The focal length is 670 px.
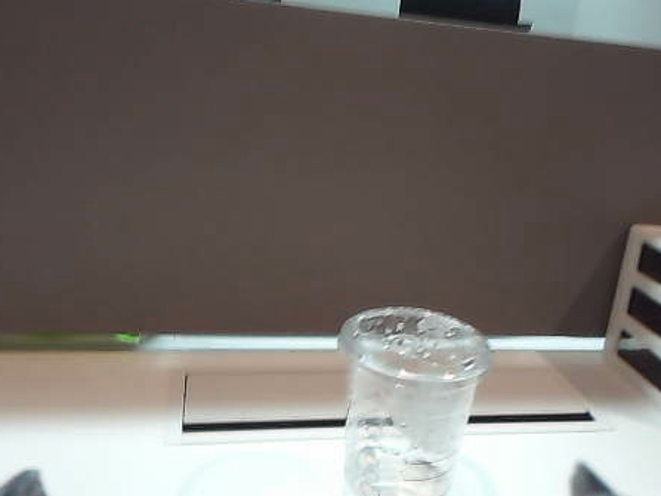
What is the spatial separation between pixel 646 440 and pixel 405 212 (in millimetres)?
304

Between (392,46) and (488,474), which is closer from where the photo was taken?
(488,474)

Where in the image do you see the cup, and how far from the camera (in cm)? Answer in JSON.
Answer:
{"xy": [410, 437], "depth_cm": 40.3}

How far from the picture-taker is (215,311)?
2.207ft

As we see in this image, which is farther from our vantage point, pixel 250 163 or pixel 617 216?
pixel 617 216

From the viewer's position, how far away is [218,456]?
0.531 meters

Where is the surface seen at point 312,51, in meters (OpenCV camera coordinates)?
(-0.016, -0.173, 0.587)

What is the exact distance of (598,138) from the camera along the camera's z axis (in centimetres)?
65.6

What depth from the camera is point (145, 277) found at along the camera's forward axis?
2.128 feet

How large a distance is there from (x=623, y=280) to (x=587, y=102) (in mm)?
202

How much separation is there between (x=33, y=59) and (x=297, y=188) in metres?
0.244

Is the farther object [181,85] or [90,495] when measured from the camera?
[181,85]

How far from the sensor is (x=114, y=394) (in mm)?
602

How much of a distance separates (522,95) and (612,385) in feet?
1.044

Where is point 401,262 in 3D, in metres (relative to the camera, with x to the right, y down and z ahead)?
(0.072, 0.015, 0.680)

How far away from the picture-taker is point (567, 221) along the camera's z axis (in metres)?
0.687

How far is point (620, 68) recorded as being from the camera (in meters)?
0.632

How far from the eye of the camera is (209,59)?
579mm
